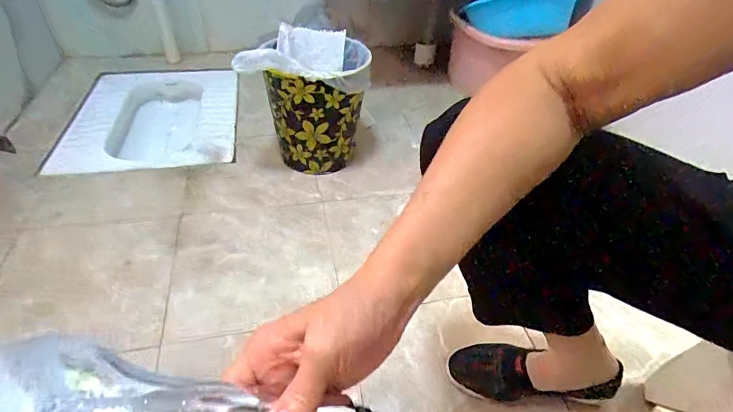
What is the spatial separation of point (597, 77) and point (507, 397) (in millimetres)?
499

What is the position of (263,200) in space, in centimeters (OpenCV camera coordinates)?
(-24.1, -1.3, 96.2)

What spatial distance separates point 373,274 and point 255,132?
98.1cm

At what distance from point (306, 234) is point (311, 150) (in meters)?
0.21

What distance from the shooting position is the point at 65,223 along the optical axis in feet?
2.75

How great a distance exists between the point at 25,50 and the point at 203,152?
25.22 inches

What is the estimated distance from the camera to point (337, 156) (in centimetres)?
101.4

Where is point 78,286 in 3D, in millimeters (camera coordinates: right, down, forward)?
(-520, 145, 745)

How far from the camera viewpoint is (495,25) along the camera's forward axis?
1147 millimetres

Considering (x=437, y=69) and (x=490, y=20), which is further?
(x=437, y=69)

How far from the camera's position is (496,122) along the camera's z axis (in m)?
0.32

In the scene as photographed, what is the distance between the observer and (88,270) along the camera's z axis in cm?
76.5

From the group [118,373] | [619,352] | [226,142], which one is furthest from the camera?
[226,142]

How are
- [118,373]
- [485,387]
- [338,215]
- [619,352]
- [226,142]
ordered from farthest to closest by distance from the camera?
[226,142] > [338,215] > [619,352] > [485,387] > [118,373]

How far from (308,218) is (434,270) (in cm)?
64.2

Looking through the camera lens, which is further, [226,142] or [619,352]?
[226,142]

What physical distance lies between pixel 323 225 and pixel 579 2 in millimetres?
956

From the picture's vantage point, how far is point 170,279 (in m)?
0.75

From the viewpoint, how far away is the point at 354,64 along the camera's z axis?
0.99 m

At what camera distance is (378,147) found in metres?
1.18

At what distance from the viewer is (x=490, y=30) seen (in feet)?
3.81

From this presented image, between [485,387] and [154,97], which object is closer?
[485,387]

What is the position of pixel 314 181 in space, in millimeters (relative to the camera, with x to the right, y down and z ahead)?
(-127, -60, 1003)
